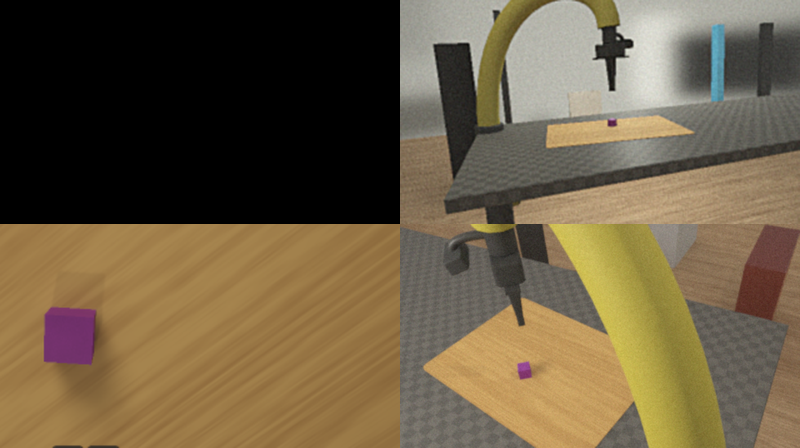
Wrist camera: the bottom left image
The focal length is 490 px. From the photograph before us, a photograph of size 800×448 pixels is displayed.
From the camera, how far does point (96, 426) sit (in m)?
0.248

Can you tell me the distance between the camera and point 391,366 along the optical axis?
0.266 metres

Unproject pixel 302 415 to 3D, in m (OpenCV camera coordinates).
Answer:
(0.052, 0.041, 0.264)

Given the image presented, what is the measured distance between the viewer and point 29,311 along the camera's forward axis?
0.229m

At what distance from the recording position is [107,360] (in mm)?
241

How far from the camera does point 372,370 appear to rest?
26.4 cm

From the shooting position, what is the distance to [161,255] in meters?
0.235

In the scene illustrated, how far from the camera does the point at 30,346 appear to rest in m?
0.233

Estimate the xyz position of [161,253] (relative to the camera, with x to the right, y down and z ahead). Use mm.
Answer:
(-18, -39, 234)

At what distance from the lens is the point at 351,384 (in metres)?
0.264

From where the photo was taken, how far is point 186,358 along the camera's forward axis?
0.248m
